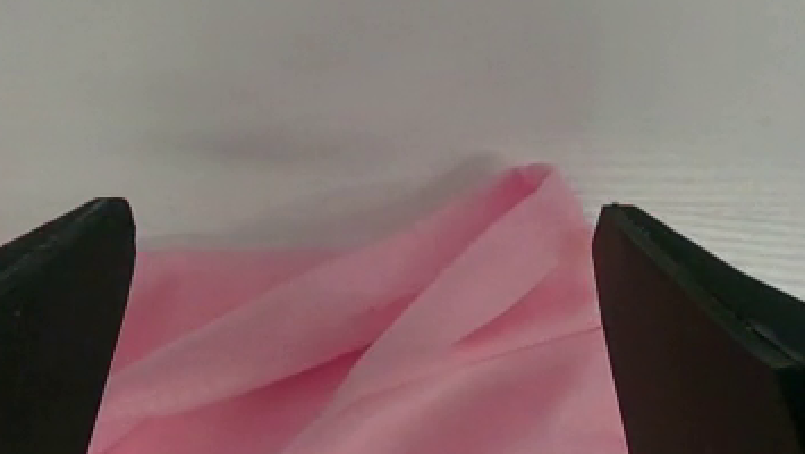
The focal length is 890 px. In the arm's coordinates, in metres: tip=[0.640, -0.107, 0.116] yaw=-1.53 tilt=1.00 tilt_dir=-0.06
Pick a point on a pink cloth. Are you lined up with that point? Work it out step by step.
Pink cloth: at (359, 448)
Spot straight below the gripper: (319, 219)
Error right in the image ≈ 0.012 m
Error up in the image ≈ -0.059 m
Image right, in the arm's axes = (cos(yaw), sin(yaw)) = (cos(-1.53), sin(-1.53)) = (0.041, -0.999)
Image up, in the arm's axes = (-sin(yaw), cos(yaw)) = (0.999, 0.041)
Move = error right × image right + error up × image up = 0.012 × (0.041, -0.999) + (-0.059) × (0.999, 0.041) = (-0.058, -0.014) m
Goal = tip + move = (0.640, -0.107) + (-0.058, -0.014) = (0.582, -0.121) m
Length of the move = √((-0.058)² + (-0.014)²) = 0.060 m
Lined up (within 0.02 m)? 0.060 ≥ 0.02, so no
